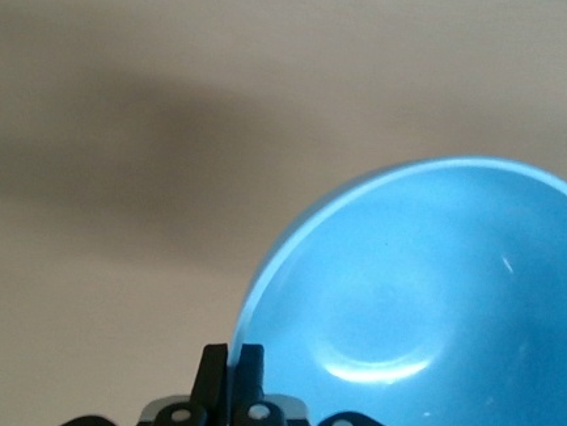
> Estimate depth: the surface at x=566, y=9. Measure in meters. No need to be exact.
roughly 0.38 meters
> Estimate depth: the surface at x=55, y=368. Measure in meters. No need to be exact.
roughly 0.42 meters
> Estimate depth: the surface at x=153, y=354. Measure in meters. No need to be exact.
roughly 0.44 meters
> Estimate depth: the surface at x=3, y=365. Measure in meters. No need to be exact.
roughly 0.41 meters
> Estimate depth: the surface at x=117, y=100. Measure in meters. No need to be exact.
roughly 0.33 meters
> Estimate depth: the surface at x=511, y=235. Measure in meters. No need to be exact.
roughly 0.17 meters
